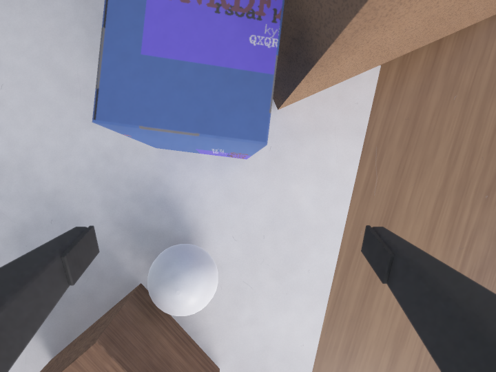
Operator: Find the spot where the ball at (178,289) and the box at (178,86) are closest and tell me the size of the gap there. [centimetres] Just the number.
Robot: 5.8
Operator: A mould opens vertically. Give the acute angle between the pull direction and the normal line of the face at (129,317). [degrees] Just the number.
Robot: 90
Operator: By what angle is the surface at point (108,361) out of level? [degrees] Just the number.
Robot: 1
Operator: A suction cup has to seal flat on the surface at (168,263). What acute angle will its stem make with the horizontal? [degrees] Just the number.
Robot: 42
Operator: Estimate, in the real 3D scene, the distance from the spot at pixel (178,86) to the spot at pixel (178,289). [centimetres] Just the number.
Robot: 10.8
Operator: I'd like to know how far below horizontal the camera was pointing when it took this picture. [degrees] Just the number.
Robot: 85
